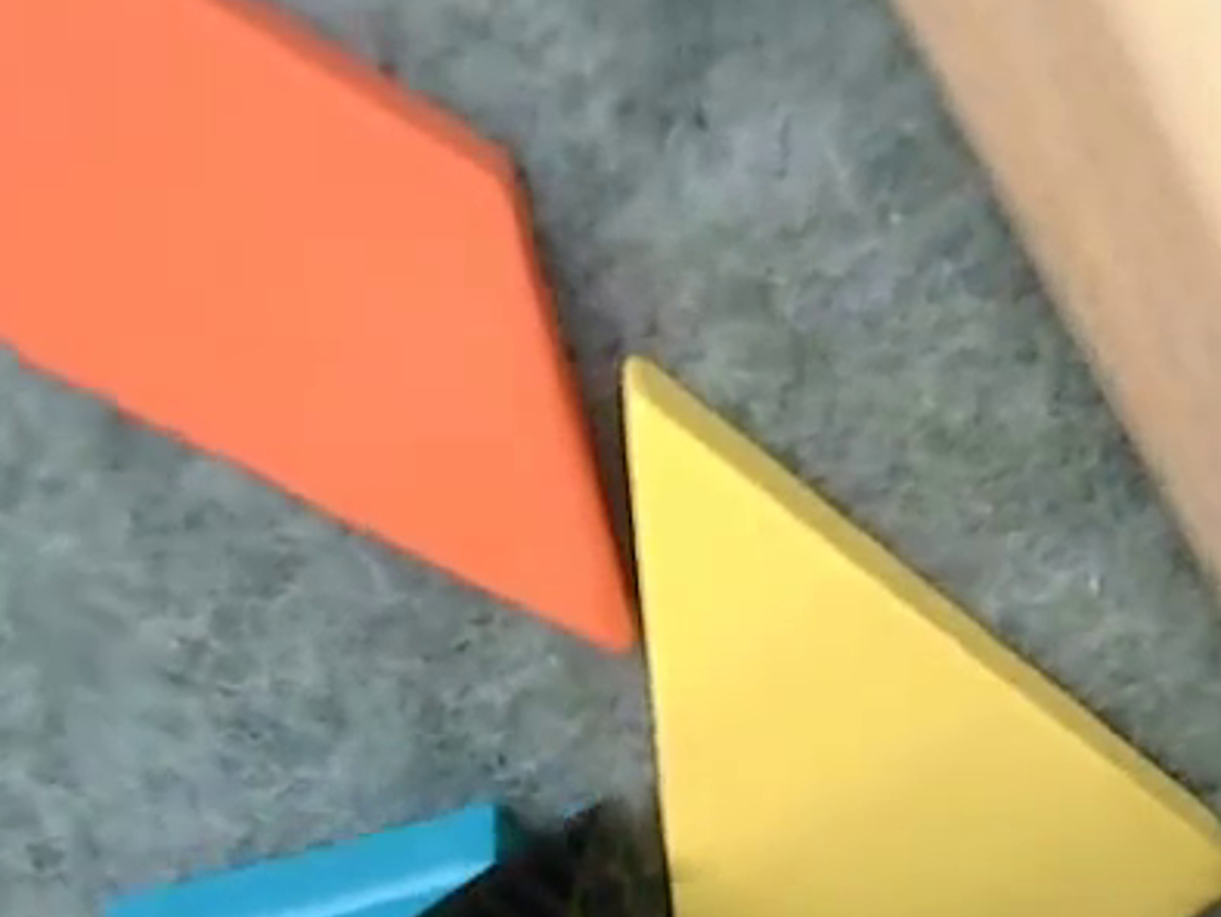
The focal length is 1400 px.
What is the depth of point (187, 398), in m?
0.086
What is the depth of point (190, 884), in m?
0.118
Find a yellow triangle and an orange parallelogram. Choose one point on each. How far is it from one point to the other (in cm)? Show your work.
Yellow triangle: pixel (921, 853), depth ≈ 11.4 cm
Orange parallelogram: pixel (137, 178), depth ≈ 8.0 cm
Gap across the image ≈ 6.6 cm
Depth gap = 11.4 - 8.0 = 3.4 cm
Total distance = √(gap across the image² + depth gap²) = √(6.6² + 3.4²) = 7.4 cm
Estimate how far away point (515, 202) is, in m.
0.084
